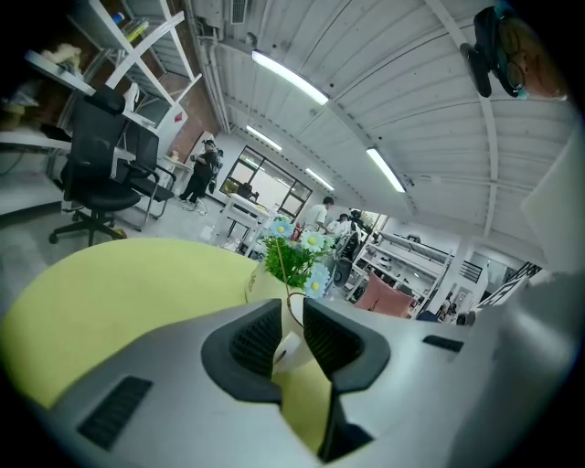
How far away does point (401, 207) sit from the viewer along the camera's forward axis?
3.605 metres

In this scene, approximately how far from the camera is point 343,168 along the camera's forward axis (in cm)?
387.3

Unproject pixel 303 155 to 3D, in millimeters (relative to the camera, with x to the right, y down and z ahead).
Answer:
(357, -2366, 4034)

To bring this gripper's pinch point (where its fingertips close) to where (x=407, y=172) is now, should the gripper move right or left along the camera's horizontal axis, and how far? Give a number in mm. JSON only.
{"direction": "right", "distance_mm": 2436}

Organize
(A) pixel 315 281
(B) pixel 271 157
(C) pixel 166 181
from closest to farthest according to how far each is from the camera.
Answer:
1. (A) pixel 315 281
2. (C) pixel 166 181
3. (B) pixel 271 157

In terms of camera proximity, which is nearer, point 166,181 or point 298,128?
point 166,181

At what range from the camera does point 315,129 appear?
112.05 inches

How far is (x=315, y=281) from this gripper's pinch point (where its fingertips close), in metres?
0.099

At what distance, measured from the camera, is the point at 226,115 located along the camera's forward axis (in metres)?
3.249

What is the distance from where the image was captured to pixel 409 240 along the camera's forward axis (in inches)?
108.19

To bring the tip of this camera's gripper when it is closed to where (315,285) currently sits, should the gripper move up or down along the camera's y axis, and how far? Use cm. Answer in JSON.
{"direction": "down", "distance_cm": 3.0}

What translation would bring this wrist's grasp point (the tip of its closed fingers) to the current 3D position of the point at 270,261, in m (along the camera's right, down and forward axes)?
(-0.045, -0.001, 0.121)

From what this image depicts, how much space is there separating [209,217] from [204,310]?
3.388 m

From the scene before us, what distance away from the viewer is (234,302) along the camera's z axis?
246 mm

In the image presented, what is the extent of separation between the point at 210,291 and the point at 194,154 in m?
5.068

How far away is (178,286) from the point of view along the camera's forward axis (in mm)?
187

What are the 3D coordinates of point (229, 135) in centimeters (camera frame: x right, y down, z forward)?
(-225.6, -349.3, 424.2)

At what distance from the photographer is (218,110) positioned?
2.960 m

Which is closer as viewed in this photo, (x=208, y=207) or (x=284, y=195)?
(x=208, y=207)

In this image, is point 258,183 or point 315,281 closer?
point 315,281

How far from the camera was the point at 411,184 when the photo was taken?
6.479 ft

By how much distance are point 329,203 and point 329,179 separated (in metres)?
1.879

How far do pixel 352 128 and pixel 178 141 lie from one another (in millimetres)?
4020

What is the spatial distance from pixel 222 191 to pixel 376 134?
4833 millimetres

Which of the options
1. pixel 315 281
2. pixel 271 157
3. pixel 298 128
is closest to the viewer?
pixel 315 281

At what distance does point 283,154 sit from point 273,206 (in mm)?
1914

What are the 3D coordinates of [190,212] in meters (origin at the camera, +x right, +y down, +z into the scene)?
(-2.141, -0.394, 2.551)
